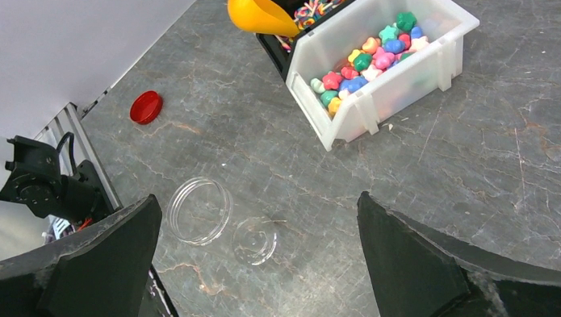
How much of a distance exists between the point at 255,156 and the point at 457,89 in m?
0.248

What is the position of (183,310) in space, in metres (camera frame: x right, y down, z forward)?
(-0.115, 0.181, 0.404)

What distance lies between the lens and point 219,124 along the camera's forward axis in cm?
51.9

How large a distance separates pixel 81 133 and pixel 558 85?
2.405 feet

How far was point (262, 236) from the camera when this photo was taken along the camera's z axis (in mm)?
406

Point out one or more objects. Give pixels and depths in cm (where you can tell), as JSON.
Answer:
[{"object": "clear ring", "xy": [198, 209]}, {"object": "grey table", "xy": [486, 171], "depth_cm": 34.1}, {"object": "red lid", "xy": [146, 106], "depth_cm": 60.7}, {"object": "clear jar", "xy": [256, 240]}]

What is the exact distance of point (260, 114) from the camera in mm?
493

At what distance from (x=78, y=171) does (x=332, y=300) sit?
0.499 m

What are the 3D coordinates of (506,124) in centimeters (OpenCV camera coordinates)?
(22.1, -3.3, 35.2)

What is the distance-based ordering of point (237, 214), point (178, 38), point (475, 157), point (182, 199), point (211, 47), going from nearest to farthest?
1. point (475, 157)
2. point (237, 214)
3. point (182, 199)
4. point (211, 47)
5. point (178, 38)

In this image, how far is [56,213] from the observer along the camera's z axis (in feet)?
1.587

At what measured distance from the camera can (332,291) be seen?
348 mm

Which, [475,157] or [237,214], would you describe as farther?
[237,214]

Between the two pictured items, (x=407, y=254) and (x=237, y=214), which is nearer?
(x=407, y=254)

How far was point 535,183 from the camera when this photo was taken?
0.320m

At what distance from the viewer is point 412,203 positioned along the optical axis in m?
0.355

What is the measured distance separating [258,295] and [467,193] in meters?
0.235

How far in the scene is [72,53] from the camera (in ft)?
2.268
